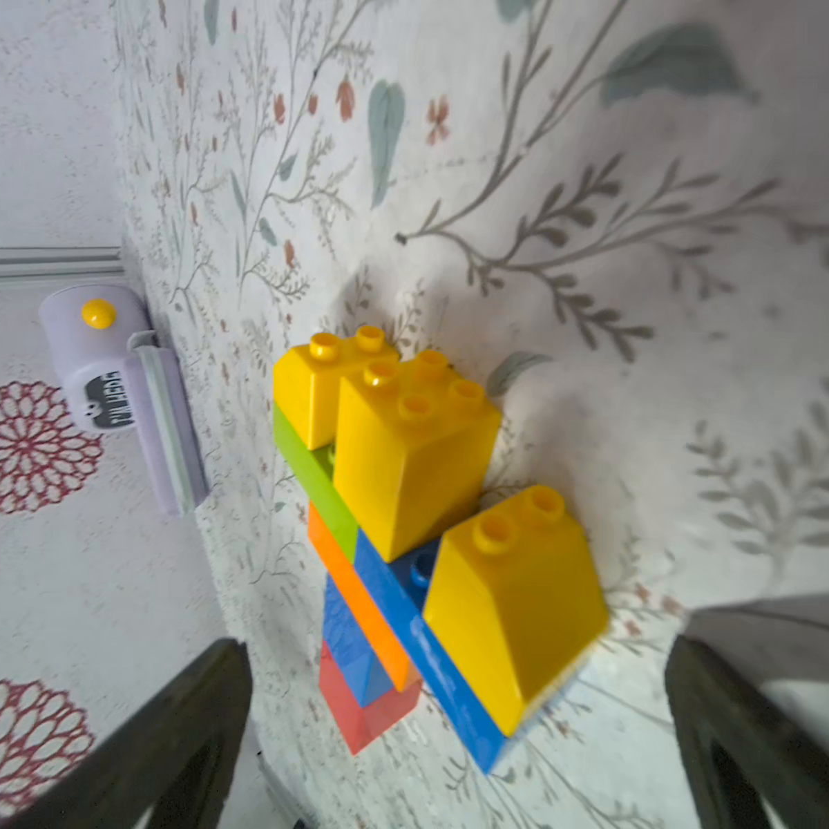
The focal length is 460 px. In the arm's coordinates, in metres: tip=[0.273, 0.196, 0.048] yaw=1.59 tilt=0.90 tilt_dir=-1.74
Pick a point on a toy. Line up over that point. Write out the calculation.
Toy: pixel (310, 369)
Where the gripper would land: (484, 656)
Error right in the picture ≈ -0.077 m
Error up in the picture ≈ 0.043 m
Picture right, in the arm's axes = (cos(yaw), sin(yaw)) = (cos(1.59), sin(1.59)) = (-0.019, 1.000)
Picture up, in the arm's axes = (-sin(yaw), cos(yaw)) = (-1.000, -0.019)
Move = error right × picture right + error up × picture up = -0.077 × (-0.019, 1.000) + 0.043 × (-1.000, -0.019) = (-0.042, -0.078) m
Target = tip + move = (0.273, 0.196) + (-0.042, -0.078) = (0.231, 0.118) m
Length of the move = √((-0.042)² + (-0.078)²) = 0.089 m
Lined up before moving (within 0.02 m)? 0.089 ≥ 0.02, so no
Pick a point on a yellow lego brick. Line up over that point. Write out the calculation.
Yellow lego brick: pixel (513, 608)
Where the gripper would land: (484, 656)
Error right in the picture ≈ 0.003 m
Error up in the picture ≈ 0.011 m
Picture right, in the arm's axes = (cos(yaw), sin(yaw)) = (cos(1.59), sin(1.59)) = (-0.019, 1.000)
Picture up, in the arm's axes = (-sin(yaw), cos(yaw)) = (-1.000, -0.019)
Move = error right × picture right + error up × picture up = 0.003 × (-0.019, 1.000) + 0.011 × (-1.000, -0.019) = (-0.011, 0.003) m
Target = tip + move = (0.273, 0.196) + (-0.011, 0.003) = (0.262, 0.199) m
Length of the move = √((-0.011)² + 0.003²) = 0.011 m
Lined up before moving (within 0.02 m)? 0.011 < 0.02, so yes
